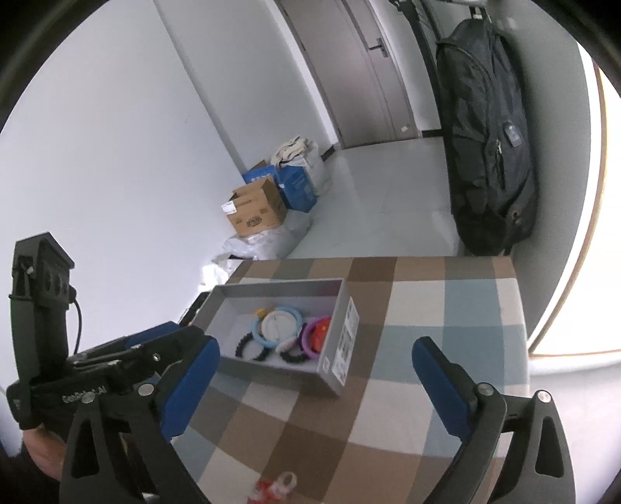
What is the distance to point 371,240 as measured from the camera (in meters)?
1.054

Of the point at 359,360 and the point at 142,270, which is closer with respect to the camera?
the point at 359,360

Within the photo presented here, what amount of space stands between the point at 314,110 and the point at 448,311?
2.441 m

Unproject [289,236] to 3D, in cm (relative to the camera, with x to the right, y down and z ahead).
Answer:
(-13.6, -16.5, 117.6)

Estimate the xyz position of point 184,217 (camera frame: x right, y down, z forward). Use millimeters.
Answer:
(-644, -253, 1018)

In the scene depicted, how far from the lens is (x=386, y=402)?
178mm

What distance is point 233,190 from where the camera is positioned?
1.258m

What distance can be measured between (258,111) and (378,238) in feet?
4.128

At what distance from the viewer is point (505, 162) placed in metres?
0.247

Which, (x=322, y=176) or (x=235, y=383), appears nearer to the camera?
(x=235, y=383)

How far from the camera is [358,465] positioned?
0.468 feet

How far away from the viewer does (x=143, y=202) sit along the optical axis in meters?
0.823

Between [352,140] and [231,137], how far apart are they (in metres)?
1.459

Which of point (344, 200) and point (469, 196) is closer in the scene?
point (469, 196)

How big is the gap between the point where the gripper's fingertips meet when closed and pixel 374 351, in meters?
0.116

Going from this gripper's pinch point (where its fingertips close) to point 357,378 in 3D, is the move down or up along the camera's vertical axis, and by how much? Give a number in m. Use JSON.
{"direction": "down", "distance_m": 0.066}

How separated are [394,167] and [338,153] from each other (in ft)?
2.999

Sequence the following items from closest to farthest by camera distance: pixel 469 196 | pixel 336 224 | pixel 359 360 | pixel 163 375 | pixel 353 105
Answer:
pixel 163 375 → pixel 359 360 → pixel 469 196 → pixel 336 224 → pixel 353 105

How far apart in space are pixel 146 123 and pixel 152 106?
10.4 centimetres

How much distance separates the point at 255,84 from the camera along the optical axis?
1326 millimetres

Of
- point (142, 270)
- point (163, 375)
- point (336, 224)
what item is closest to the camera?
point (163, 375)

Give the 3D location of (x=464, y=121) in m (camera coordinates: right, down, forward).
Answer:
(0.220, -0.221, 0.256)

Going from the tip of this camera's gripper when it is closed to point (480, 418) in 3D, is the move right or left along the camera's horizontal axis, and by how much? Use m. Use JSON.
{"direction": "right", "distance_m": 0.049}

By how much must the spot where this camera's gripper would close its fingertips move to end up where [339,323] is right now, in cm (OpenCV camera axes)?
(1.8, 1.0, 7.3)

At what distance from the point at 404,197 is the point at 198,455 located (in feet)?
4.467

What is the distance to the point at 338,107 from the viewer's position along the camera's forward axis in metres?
2.030

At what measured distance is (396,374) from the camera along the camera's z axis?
194 mm
